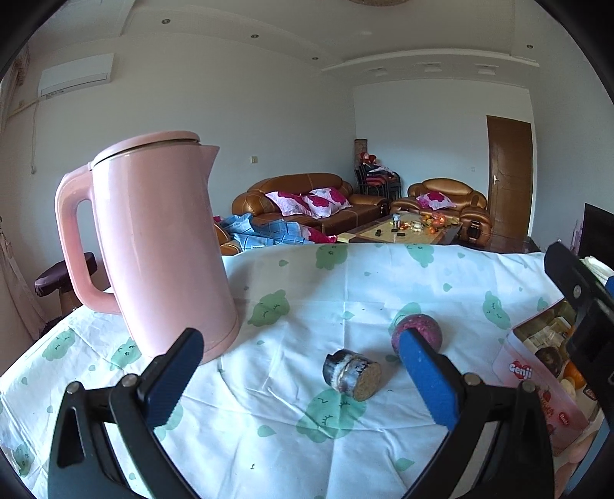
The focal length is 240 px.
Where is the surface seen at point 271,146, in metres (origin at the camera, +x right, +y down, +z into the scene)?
(-0.371, -1.538, 2.813)

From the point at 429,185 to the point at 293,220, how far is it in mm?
2633

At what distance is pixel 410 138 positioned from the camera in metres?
3.512

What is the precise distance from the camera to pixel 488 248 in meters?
2.584

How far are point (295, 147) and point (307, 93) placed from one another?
1.047m

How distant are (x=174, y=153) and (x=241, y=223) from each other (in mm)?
1153

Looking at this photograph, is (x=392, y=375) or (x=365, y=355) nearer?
(x=392, y=375)

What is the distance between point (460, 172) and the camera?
10.301ft

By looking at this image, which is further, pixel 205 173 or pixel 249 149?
pixel 249 149

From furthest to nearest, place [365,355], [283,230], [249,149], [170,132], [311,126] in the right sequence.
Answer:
[311,126]
[249,149]
[283,230]
[365,355]
[170,132]

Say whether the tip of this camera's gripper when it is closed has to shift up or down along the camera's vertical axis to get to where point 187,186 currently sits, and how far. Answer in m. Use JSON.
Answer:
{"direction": "up", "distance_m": 0.103}

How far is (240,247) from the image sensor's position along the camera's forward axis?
3.537 ft

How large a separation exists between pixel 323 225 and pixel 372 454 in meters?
2.223

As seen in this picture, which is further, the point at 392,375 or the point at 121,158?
the point at 392,375

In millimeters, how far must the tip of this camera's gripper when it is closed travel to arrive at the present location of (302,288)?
179

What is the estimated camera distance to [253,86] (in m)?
2.346

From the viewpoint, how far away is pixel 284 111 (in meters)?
2.810

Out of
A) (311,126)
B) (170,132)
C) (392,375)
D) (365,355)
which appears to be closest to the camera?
(170,132)

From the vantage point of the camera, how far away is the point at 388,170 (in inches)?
152.28

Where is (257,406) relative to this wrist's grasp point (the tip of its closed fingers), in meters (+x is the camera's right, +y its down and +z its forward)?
(-0.035, 0.086, 0.037)

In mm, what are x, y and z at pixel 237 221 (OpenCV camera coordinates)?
(-365, -241, 1321)

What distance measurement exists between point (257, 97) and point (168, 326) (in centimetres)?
317.4

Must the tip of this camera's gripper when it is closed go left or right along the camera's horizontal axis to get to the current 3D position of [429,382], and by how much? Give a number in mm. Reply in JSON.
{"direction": "right", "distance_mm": 50}

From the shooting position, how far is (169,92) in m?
1.670

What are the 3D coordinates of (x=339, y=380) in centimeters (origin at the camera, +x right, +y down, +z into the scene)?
(3.1, 9.3, 16.8)

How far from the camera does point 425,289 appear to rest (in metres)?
0.287

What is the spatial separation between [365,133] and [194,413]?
4.932 m
